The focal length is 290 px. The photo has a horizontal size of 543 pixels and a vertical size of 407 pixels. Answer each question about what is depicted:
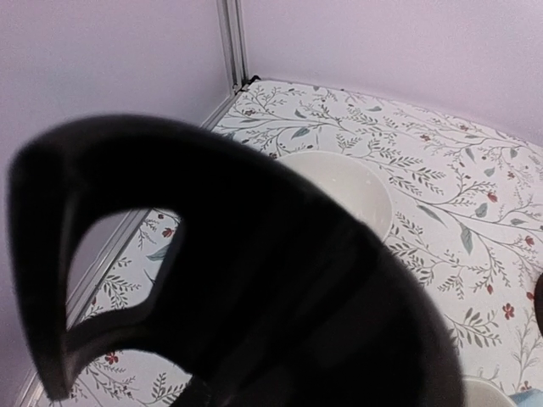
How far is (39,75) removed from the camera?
0.637ft

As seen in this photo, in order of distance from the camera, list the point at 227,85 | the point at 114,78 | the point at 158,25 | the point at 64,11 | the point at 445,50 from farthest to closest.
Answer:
the point at 227,85
the point at 445,50
the point at 158,25
the point at 114,78
the point at 64,11

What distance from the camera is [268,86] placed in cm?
47.4

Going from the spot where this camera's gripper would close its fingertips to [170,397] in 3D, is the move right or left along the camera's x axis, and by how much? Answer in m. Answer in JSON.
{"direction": "left", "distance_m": 0.078}

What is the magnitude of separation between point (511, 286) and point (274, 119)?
36.8cm

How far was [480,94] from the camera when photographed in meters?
0.370

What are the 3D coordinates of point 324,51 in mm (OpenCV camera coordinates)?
(94, -250, 439)

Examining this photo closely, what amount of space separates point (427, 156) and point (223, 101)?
0.365 meters

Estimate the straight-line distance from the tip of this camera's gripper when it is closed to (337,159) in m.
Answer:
0.190

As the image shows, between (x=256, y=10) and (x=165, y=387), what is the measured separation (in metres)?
0.532

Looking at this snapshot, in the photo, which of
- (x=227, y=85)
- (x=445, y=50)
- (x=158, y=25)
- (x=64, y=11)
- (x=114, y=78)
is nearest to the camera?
(x=64, y=11)

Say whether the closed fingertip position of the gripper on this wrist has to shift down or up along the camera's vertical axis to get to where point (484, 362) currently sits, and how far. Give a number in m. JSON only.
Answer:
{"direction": "down", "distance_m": 0.089}

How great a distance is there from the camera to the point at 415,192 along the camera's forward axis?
30.2 cm

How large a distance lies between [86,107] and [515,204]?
0.524m

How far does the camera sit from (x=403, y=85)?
16.80 inches

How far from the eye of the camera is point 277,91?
460 mm

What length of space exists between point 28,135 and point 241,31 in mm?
393

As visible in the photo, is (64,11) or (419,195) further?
(419,195)

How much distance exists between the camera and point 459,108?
1.338 ft

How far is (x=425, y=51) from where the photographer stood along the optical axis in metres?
0.367

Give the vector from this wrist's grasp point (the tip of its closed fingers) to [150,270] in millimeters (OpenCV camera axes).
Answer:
(-115, 17, 165)

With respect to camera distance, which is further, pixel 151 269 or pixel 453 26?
pixel 453 26

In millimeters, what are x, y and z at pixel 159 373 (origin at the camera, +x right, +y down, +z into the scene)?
(-89, 142, 195)

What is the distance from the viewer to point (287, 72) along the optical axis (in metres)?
0.497

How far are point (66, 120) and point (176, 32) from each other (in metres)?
0.209

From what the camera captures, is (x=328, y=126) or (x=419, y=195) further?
(x=328, y=126)

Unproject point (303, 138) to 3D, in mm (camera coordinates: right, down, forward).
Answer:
(45, -80, 372)
